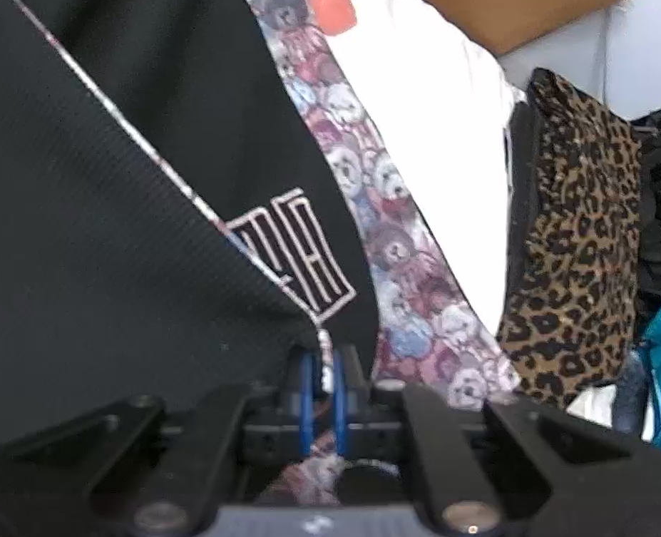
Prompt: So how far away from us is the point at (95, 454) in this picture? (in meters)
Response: 0.077 meters

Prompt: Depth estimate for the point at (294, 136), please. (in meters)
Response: 0.335 meters

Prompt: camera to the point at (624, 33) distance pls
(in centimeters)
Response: 47.2 centimeters

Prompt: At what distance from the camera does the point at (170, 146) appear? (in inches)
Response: 10.9 inches

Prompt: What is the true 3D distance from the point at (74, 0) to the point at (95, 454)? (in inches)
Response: 10.1 inches

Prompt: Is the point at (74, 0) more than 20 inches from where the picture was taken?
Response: no

